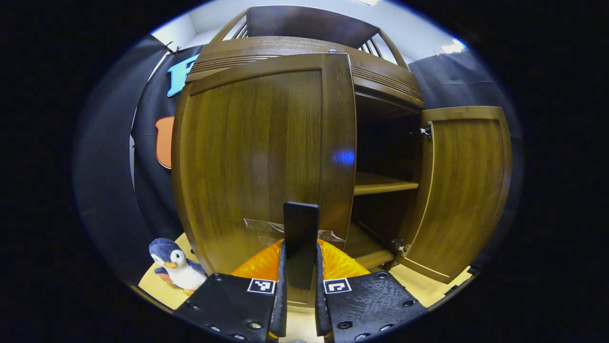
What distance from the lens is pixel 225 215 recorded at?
0.18 meters

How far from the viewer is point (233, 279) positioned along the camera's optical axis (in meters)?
0.06

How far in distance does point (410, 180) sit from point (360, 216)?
33.2 cm

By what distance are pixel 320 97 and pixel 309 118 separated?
28 millimetres

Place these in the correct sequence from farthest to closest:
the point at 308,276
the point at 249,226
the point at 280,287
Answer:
the point at 249,226 → the point at 308,276 → the point at 280,287

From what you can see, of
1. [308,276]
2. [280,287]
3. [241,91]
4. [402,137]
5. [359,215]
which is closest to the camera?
[280,287]

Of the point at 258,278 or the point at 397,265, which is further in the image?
the point at 397,265

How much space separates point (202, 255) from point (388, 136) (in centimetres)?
60.3

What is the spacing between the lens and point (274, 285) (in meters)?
0.06

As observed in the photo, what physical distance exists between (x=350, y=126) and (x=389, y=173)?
0.37 metres

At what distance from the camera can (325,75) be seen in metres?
0.13

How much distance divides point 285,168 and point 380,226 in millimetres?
466

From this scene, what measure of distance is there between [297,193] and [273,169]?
0.04m

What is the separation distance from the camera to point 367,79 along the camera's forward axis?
227 millimetres

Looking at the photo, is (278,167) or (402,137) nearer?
(278,167)

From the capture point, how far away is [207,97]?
0.527ft

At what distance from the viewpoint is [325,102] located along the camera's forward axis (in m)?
0.14

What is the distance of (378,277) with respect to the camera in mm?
58

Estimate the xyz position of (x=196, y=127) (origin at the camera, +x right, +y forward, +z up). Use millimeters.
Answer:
(-155, 173, 77)

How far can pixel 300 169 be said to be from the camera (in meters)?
0.15

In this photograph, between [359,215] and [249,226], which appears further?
[359,215]

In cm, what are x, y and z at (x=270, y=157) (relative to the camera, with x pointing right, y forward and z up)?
(-3.4, 15.9, 2.0)

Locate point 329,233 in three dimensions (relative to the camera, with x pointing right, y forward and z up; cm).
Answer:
(2.9, 15.2, -7.4)
